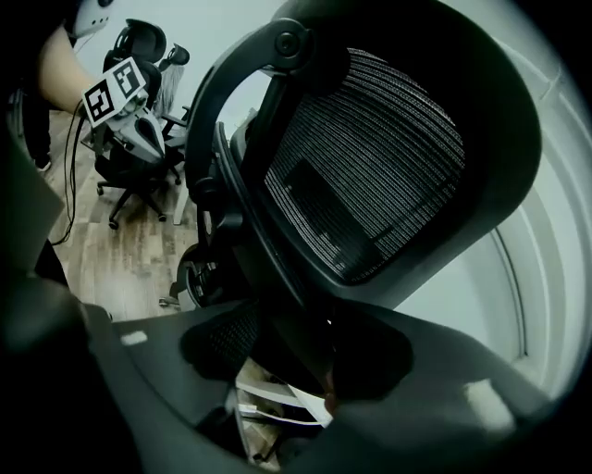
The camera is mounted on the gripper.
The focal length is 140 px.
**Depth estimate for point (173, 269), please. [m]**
It's about 0.763 m away.

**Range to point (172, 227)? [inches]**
Roughly 35.7 in.

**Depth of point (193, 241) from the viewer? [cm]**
Around 98.3 cm.

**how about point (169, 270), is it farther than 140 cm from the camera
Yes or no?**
No.

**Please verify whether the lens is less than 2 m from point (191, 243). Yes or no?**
Yes.

